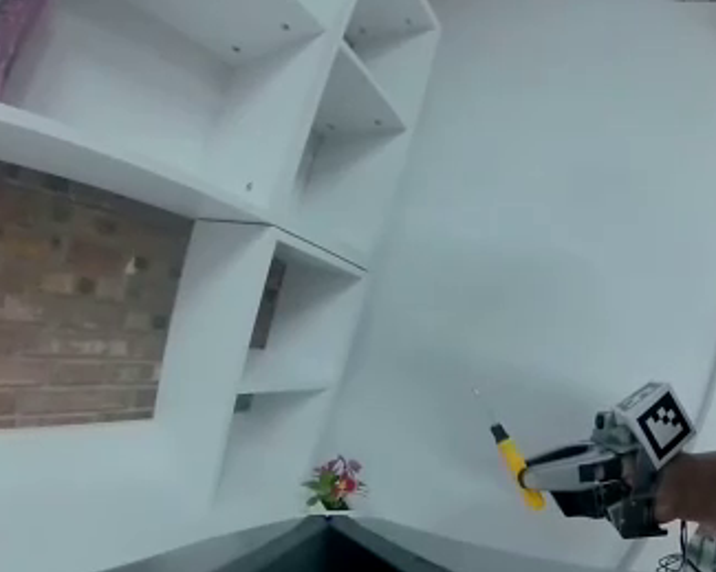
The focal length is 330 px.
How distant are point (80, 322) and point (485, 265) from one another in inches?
34.05

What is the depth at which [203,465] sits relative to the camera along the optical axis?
475 mm

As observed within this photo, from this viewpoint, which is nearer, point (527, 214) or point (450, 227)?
point (527, 214)

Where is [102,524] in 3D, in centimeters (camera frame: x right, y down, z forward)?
(-39.4, 35.6, 33.8)

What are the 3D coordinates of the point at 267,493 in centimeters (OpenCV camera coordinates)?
(-18.3, 42.9, 58.3)

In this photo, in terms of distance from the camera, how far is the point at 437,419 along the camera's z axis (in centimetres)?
73.2

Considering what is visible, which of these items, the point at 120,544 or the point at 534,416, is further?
the point at 534,416

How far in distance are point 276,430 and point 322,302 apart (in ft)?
1.10

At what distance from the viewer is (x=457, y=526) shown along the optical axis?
2.111 ft

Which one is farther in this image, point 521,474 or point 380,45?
point 380,45

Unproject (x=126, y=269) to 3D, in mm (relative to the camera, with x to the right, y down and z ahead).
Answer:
(-457, -49, 579)

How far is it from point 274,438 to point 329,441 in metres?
0.18

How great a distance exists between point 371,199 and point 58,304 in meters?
0.66

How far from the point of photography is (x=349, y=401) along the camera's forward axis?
84.7 cm

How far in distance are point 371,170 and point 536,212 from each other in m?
0.38

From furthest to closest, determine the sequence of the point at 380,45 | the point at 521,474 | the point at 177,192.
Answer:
1. the point at 380,45
2. the point at 177,192
3. the point at 521,474

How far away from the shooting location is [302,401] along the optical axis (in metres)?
0.72

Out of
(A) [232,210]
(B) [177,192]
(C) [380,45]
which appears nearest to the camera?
(B) [177,192]

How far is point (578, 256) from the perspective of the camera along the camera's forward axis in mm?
667

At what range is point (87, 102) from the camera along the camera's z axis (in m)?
0.40

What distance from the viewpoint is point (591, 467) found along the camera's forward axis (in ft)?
0.90

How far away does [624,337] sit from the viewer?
589 mm

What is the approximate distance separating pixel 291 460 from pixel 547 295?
69.2cm
